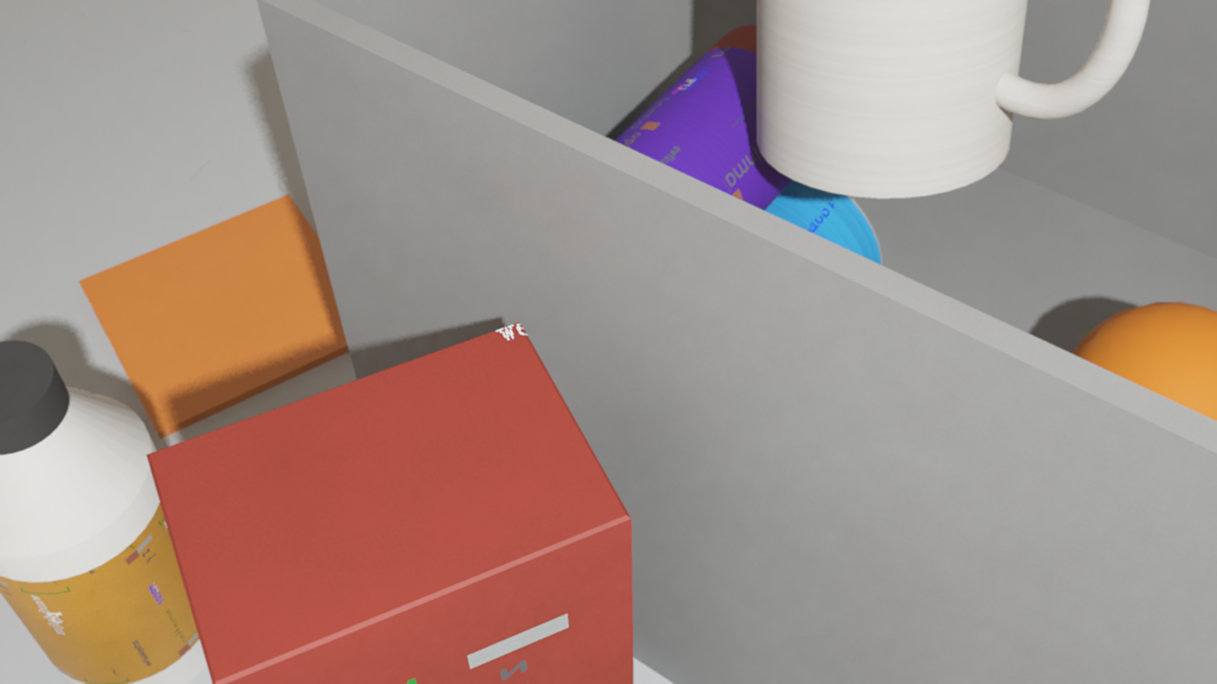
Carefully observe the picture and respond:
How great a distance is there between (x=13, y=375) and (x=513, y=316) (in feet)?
0.451

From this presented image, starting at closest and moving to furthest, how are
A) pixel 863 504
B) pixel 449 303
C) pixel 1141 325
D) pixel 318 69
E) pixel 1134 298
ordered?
pixel 863 504 < pixel 318 69 < pixel 449 303 < pixel 1141 325 < pixel 1134 298

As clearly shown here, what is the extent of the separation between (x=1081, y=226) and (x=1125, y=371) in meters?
0.154

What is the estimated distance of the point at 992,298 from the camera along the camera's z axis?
1.794 ft

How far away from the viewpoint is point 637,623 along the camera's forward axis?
428 millimetres

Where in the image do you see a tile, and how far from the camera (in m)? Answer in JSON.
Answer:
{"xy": [220, 313], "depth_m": 0.549}

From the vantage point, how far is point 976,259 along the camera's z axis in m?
0.562

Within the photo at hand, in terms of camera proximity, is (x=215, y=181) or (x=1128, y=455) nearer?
(x=1128, y=455)

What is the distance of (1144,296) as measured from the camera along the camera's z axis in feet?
1.791

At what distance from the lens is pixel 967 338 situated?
25.0cm

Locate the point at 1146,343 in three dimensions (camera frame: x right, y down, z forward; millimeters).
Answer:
(178, 0, 437)

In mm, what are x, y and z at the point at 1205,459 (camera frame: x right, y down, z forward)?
(105, 21, 233)

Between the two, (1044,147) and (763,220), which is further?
(1044,147)

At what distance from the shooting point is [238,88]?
25.69 inches

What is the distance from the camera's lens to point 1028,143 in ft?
1.903

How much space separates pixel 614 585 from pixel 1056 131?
1.184ft

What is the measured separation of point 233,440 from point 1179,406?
196mm

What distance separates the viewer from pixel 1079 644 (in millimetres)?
290
